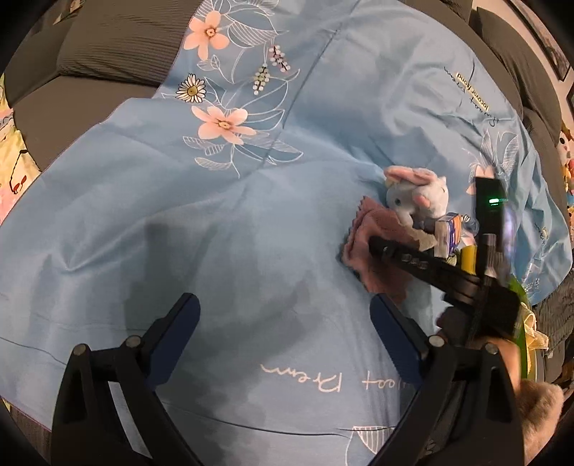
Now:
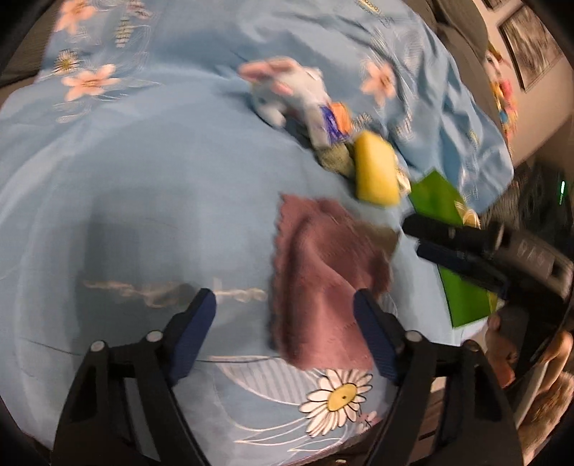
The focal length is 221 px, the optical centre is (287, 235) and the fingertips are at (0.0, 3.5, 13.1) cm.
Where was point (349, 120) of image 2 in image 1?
[460, 230]
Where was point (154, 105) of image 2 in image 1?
[309, 185]
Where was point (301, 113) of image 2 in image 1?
[430, 222]
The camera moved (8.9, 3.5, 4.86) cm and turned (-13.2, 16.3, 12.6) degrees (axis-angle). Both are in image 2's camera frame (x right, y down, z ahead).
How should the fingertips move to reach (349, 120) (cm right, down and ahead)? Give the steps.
In image 1: (460, 230)
Lens distortion: too large to triangulate
Depth ≈ 27.3 cm
Right of the camera ≈ 8.9 cm
Down from the camera ≈ -16.2 cm
Offset = (right, down, depth) − fingertips = (8.9, -16.2, 27.3) − (0.0, 3.5, 13.1) = (8.9, -19.7, 14.2) cm
Between the fingers? no
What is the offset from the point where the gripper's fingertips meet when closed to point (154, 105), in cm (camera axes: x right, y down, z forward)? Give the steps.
In image 1: (309, 185)
Lens distortion: too large to triangulate
Depth ≈ 18.9 cm
Right of the camera ≈ -15.4 cm
Down from the camera ≈ -15.0 cm
Offset = (right, down, depth) − fingertips = (-15.4, -15.0, 18.9) − (0.0, 3.5, 13.1) = (-15.4, -18.5, 5.8) cm
Between the fingers? no
